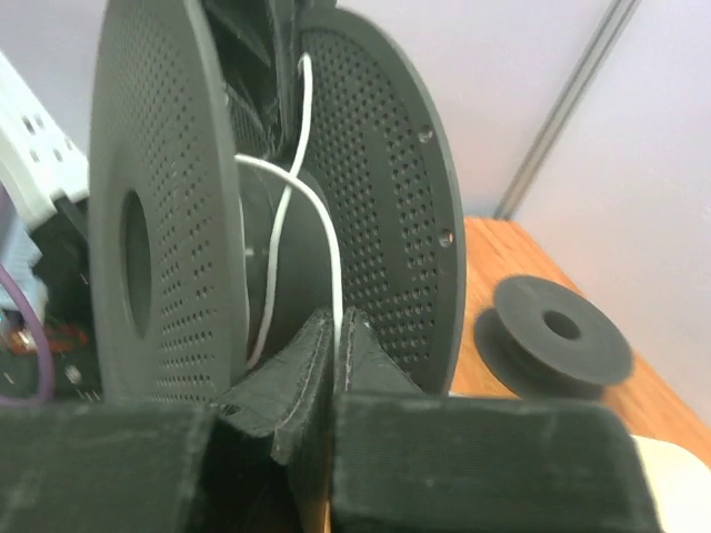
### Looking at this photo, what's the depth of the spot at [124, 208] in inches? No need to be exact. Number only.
8

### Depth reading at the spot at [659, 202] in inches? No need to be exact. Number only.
29

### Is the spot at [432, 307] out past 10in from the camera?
no

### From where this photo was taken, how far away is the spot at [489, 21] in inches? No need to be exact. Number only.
30

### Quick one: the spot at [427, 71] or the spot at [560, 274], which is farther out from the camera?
spot at [560, 274]

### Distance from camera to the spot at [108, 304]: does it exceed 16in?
no

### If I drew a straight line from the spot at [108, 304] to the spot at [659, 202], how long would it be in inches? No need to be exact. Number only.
31

